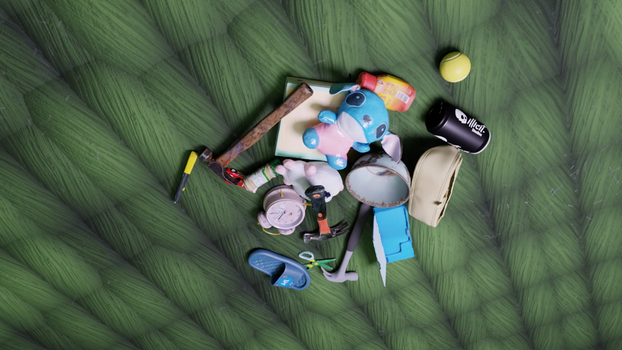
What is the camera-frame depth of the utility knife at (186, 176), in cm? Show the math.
Edge pixels: (195, 151), (174, 201)
Physical size across the view ≈ 13.7 cm
Size in the image = √((195 - 174)² + (201 - 151)²) = 54 px
Focal length ≈ 450 px
Depth = focal length × physical size / size in the image = 450 × 13.7 / 54 = 114.2 cm
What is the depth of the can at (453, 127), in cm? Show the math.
Edge pixels: (428, 111), (487, 145)
Physical size across the view ≈ 16.4 cm
Size in the image = √((487 - 428)² + (145 - 111)²) = 68 px
Depth = focal length × physical size / size in the image = 450 × 16.4 / 68 = 108.5 cm
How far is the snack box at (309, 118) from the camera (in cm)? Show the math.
Edge pixels: (318, 80), (305, 159)
Physical size across the view ≈ 18.9 cm
Size in the image = √((318 - 305)² + (159 - 80)²) = 80 px
Depth = focal length × physical size / size in the image = 450 × 18.9 / 80 = 106.3 cm
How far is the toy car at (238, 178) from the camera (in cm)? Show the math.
Edge pixels: (224, 181), (255, 192)
Physical size across the view ≈ 8.5 cm
Size in the image = √((255 - 224)² + (192 - 181)²) = 33 px
Depth = focal length × physical size / size in the image = 450 × 8.5 / 33 = 115.9 cm
